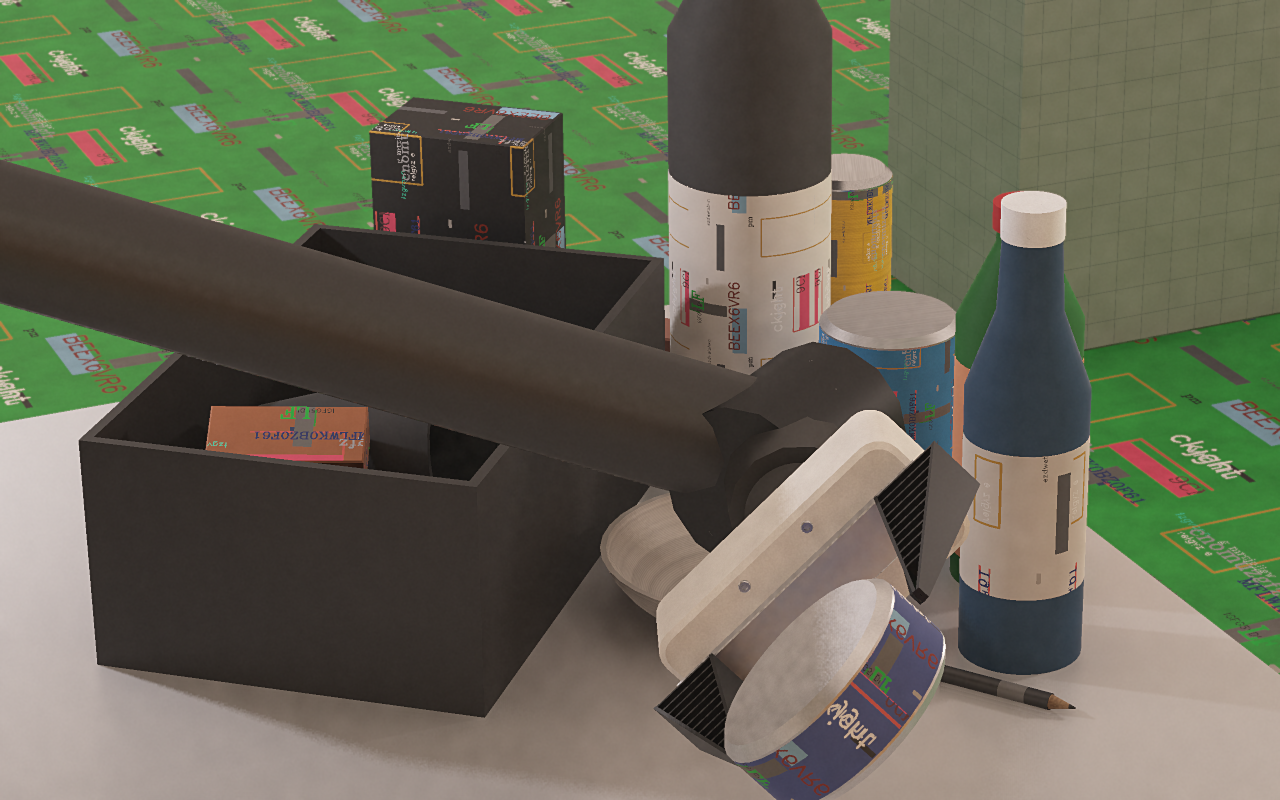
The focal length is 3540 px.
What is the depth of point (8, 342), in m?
4.046
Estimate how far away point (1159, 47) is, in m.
3.865
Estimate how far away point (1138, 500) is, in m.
3.615
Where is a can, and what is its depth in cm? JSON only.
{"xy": [835, 692], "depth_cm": 123.1}
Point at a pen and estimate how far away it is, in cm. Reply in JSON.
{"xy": [1003, 689], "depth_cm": 167.5}
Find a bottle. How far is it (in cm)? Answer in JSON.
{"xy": [1026, 458], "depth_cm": 165.5}
